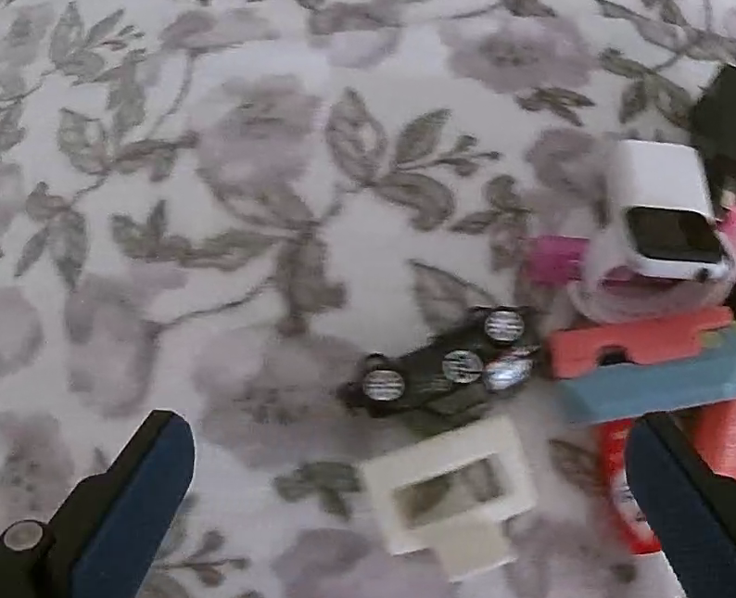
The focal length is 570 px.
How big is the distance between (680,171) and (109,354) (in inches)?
9.96

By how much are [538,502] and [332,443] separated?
8.0cm

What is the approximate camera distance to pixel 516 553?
0.623ft

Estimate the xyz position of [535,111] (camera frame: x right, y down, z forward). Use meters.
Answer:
(0.078, -0.088, 0.250)

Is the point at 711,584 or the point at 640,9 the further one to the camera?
the point at 640,9

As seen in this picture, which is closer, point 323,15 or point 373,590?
point 373,590

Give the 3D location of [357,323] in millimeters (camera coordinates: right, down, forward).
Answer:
(-4, 10, 224)

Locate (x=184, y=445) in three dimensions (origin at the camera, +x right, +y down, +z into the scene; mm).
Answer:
(-38, 31, 112)

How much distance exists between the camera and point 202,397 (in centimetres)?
21.9

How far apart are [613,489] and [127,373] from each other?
0.648 ft

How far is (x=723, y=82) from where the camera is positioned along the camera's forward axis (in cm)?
20.3

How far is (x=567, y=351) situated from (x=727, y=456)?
75 mm

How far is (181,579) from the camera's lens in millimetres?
196

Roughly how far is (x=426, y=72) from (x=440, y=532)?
0.205m

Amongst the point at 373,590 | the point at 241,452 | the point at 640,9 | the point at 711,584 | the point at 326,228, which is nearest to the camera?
the point at 711,584

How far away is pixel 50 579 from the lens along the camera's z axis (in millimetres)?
66

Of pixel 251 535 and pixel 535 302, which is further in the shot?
pixel 535 302

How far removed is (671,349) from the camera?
0.175 meters

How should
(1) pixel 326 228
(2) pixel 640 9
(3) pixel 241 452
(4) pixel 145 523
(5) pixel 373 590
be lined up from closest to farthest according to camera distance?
1. (4) pixel 145 523
2. (5) pixel 373 590
3. (3) pixel 241 452
4. (1) pixel 326 228
5. (2) pixel 640 9

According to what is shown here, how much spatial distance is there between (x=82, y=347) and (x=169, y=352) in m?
0.044

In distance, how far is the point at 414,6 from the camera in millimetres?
276

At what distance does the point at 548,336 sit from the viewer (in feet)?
0.708

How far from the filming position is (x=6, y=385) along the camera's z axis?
22.6 centimetres
